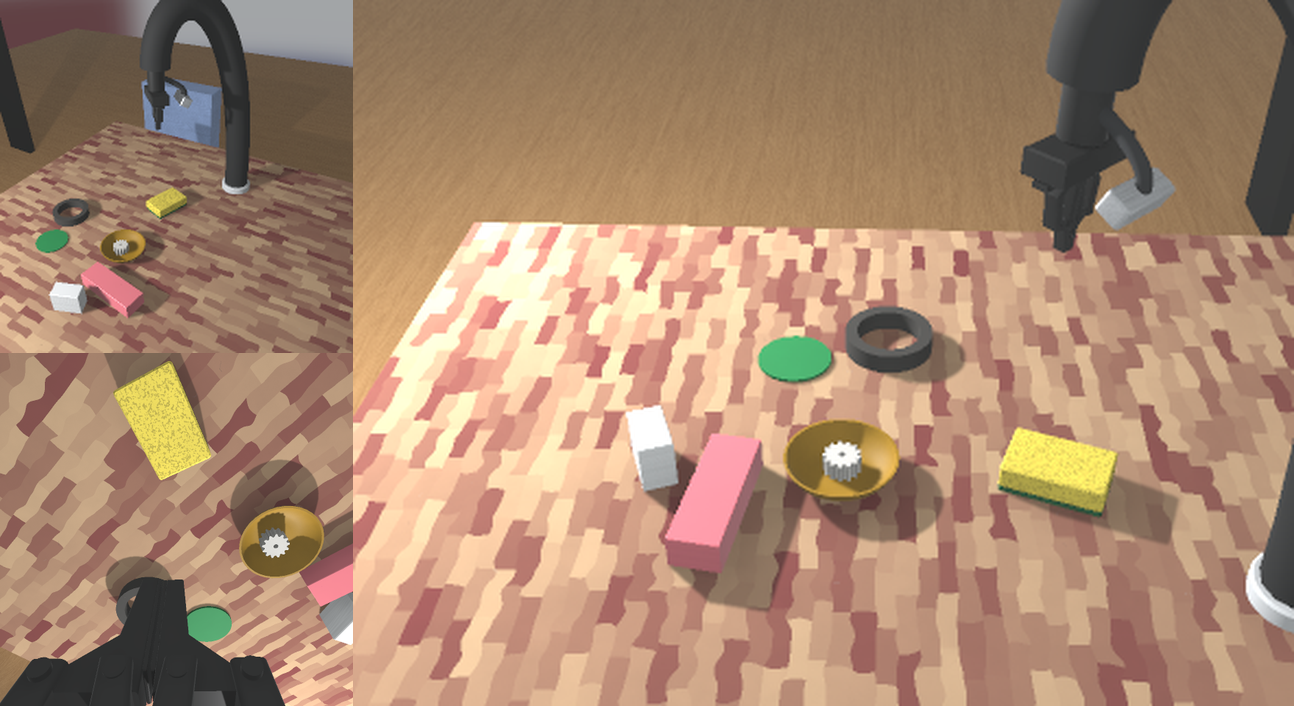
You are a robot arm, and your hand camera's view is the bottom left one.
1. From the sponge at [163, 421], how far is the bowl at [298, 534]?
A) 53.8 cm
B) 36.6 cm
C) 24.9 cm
C
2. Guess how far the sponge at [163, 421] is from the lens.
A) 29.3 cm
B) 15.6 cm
A
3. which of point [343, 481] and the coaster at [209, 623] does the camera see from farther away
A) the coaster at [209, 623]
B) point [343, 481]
A
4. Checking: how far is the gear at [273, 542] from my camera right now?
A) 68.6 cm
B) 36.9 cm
B
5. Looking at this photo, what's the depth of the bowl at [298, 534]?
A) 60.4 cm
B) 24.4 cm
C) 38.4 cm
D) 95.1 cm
C
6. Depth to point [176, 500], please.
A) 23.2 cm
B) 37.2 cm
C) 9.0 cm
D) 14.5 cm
B
